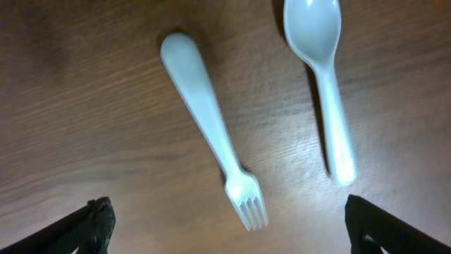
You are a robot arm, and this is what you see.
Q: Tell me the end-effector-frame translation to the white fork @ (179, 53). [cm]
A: left 3, up 5, forward 7
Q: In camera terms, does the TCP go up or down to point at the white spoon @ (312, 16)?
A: up
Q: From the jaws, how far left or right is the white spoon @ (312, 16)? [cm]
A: right 5
